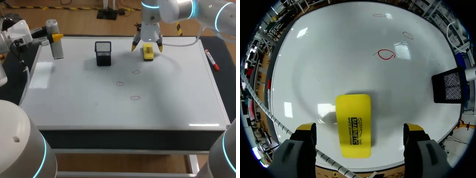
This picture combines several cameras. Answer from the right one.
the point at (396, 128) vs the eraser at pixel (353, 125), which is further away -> the point at (396, 128)
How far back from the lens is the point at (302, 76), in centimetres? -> roughly 13.4 centimetres
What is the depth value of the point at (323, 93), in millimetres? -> roughly 131 millimetres
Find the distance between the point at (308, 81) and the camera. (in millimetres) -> roughly 133 millimetres
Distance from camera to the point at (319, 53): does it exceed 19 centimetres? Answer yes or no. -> no
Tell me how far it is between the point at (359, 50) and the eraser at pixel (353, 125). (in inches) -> roughly 5.2 inches
